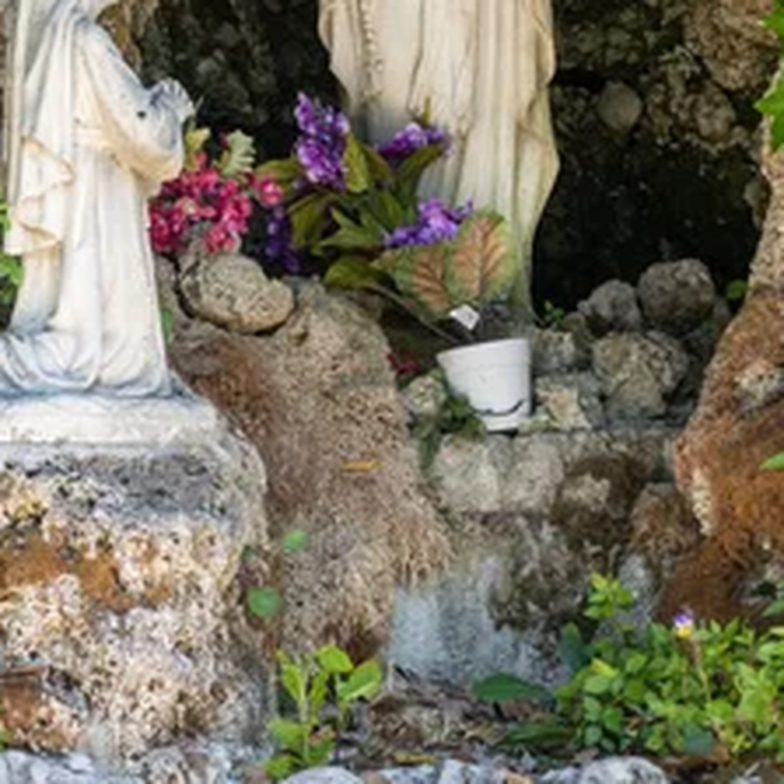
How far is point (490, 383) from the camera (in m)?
8.352
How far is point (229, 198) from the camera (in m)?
8.500
